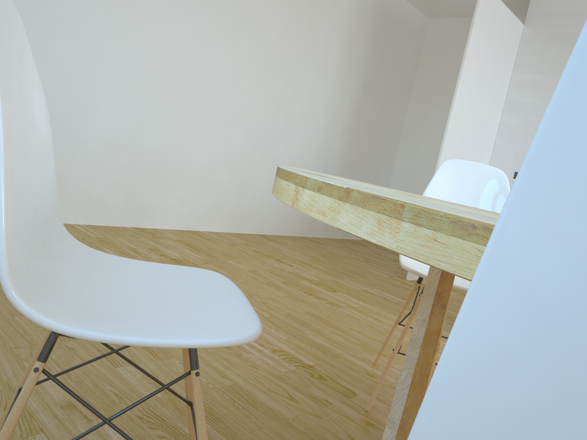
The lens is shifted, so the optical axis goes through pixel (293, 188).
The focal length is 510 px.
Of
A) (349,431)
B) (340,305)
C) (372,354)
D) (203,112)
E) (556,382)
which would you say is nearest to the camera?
(556,382)

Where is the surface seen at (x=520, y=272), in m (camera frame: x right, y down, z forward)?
(0.08, 0.03, 0.18)

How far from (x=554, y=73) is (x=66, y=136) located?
3.96m

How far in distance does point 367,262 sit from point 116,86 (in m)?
2.52

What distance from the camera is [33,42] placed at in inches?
117

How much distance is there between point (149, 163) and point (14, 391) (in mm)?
2487

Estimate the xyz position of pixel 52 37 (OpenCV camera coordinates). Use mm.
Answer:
(-1441, -900, 3033)

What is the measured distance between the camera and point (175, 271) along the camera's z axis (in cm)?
105

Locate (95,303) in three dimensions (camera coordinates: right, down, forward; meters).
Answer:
(-0.33, 0.19, 0.83)

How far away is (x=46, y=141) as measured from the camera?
0.94 metres

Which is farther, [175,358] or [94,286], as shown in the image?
[175,358]

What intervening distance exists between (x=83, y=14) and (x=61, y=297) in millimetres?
2800

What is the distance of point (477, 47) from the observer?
407 cm

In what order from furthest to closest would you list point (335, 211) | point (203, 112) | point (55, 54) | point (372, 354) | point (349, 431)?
1. point (203, 112)
2. point (55, 54)
3. point (372, 354)
4. point (349, 431)
5. point (335, 211)

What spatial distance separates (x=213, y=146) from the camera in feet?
13.3

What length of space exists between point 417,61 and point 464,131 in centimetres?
204

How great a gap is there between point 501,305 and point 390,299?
322cm

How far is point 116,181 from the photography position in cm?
352

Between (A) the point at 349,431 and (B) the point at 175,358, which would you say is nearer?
(A) the point at 349,431

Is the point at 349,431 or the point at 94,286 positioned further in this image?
the point at 349,431

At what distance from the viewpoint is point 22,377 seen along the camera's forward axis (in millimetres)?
968

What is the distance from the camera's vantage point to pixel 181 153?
152 inches

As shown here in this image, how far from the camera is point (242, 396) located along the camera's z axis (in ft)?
5.13
